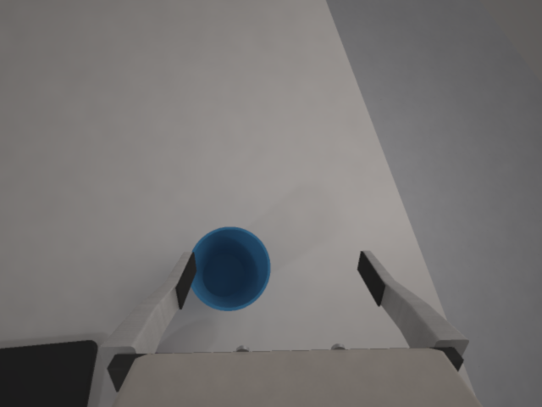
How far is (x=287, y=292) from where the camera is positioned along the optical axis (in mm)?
329

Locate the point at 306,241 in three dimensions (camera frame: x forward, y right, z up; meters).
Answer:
(0.368, 0.056, -0.058)

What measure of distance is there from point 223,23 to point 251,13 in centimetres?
9.2

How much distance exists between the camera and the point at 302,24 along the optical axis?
1.965ft

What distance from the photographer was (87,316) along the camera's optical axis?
26.0cm

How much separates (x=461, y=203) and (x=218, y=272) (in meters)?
2.112

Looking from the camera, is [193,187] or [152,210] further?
[193,187]

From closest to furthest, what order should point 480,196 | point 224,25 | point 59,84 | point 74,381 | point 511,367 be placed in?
point 74,381, point 59,84, point 224,25, point 511,367, point 480,196

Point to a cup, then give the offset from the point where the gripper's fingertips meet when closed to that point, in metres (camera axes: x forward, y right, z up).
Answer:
(230, 269), offset (0.162, -0.058, -0.050)

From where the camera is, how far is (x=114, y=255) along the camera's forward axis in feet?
0.949

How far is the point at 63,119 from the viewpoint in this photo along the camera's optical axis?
1.104 feet

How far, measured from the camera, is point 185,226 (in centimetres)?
32.6

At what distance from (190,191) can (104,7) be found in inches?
15.88

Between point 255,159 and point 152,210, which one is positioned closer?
point 152,210

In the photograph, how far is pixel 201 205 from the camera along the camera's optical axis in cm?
34.3

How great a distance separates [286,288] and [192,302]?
0.124 meters

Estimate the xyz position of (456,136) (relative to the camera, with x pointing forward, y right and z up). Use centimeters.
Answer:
(211.8, 164.8, 59.2)

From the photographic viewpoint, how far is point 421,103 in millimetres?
2170
